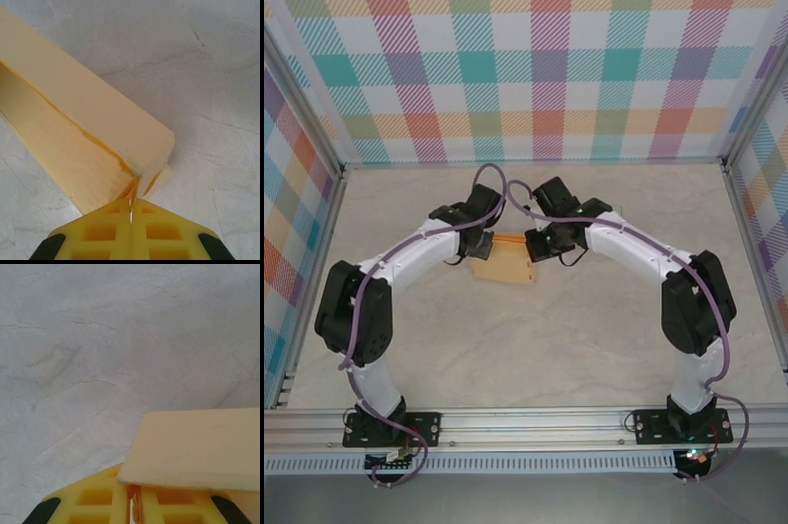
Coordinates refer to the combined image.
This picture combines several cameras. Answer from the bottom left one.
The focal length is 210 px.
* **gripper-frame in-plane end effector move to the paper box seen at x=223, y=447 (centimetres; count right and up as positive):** [3, 3]
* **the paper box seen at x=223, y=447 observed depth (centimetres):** 7
